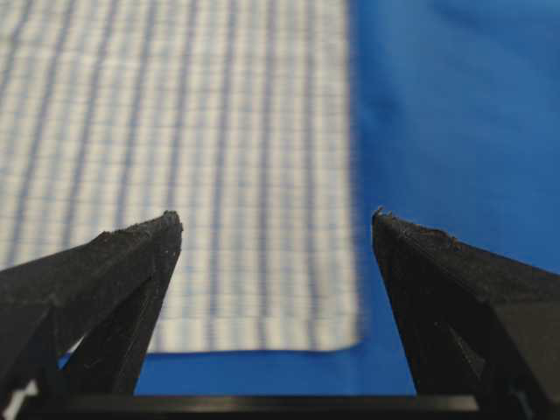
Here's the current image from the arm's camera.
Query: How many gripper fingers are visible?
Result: Two fingers.
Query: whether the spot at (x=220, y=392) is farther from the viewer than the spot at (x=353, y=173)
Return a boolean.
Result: false
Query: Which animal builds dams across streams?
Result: Beavers build dams across streams.
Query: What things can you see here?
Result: A striped cloth, a blue surface and dark gripper fingers.
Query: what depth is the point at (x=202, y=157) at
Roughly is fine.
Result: 336mm
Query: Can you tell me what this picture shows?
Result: A striped cloth lies flat on a plain surface, with the dark jaws of a gripper reaching in from the lower corners.
